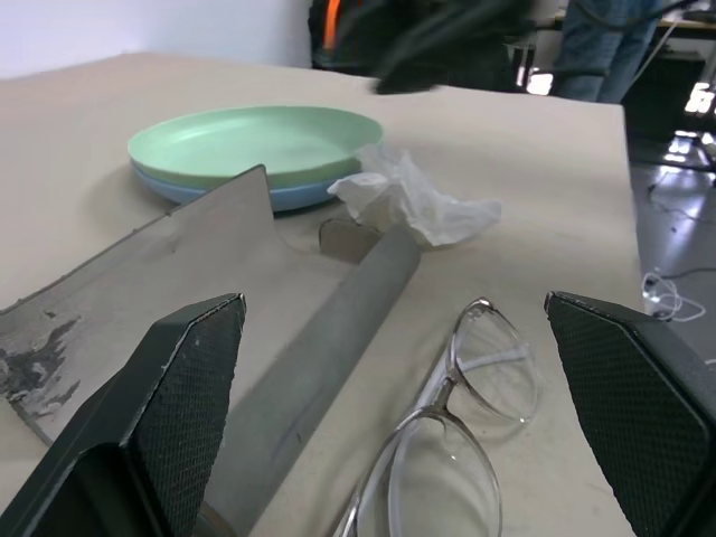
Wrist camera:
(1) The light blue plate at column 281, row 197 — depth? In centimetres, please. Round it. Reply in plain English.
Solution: Along the camera's viewing axis, the light blue plate at column 281, row 197 is 28 cm out.
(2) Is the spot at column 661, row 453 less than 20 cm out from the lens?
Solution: Yes.
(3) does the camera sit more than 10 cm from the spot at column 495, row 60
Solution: Yes.
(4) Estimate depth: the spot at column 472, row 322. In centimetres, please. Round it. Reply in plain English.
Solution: The depth of the spot at column 472, row 322 is 21 cm.
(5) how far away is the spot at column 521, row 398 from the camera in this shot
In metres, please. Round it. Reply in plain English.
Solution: Relative to the camera, the spot at column 521, row 398 sits at a depth of 0.17 m.
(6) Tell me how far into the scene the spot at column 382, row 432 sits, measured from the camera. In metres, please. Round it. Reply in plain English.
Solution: Along the camera's viewing axis, the spot at column 382, row 432 is 0.16 m out.
